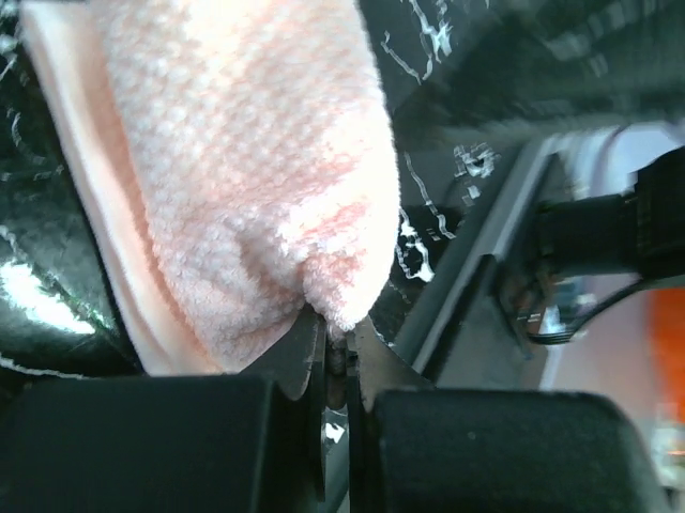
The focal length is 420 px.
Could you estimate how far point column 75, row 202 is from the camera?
Estimated at 5.0 inches.
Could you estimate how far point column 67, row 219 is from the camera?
Estimated at 4.9 inches.
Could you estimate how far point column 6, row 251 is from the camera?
Estimated at 4.5 inches.
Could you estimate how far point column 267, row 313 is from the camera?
Estimated at 5.0 inches.
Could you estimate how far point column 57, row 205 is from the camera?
Estimated at 4.8 inches.
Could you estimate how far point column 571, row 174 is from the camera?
Estimated at 16.2 inches.
